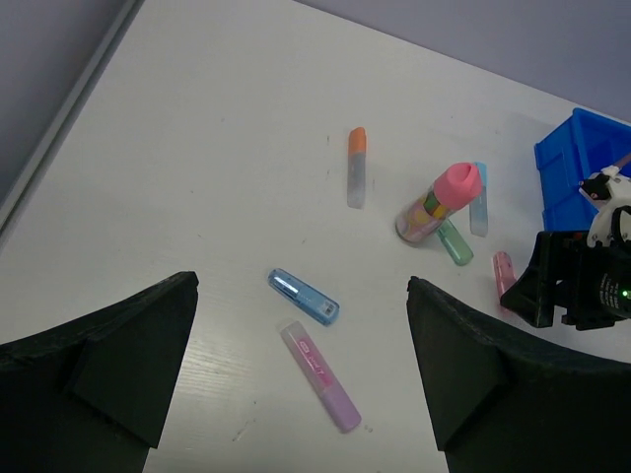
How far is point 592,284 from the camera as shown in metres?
0.36

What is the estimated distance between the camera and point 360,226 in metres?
0.48

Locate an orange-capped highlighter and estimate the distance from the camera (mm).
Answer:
[356,168], 504 mm

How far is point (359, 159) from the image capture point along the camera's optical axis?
1.671 feet

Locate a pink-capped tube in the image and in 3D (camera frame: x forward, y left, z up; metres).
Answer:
[439,202], at (0.414, -0.132, 0.040)

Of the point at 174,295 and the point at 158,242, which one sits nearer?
the point at 174,295

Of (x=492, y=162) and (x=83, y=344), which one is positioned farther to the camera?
(x=492, y=162)

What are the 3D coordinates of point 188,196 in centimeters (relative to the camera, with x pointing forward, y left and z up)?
(44.1, 14.4, 5.0)

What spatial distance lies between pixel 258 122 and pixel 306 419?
361 millimetres

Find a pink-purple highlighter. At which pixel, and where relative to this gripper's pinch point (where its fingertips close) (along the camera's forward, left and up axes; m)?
(320, 376), offset (0.234, -0.011, -0.119)

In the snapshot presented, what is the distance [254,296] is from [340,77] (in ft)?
1.20

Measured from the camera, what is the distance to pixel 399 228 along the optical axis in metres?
0.49

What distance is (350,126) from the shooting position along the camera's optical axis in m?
0.55

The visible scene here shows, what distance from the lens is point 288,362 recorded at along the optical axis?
395mm

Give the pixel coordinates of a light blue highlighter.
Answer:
(479, 197)

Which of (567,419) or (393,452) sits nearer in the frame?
(567,419)

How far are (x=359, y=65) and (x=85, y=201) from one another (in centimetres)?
43.8

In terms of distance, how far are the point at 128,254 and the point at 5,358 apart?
0.36 metres

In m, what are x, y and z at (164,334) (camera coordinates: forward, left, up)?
(0.119, 0.047, -0.029)

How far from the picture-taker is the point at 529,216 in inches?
22.41

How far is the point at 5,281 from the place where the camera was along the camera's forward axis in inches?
14.12
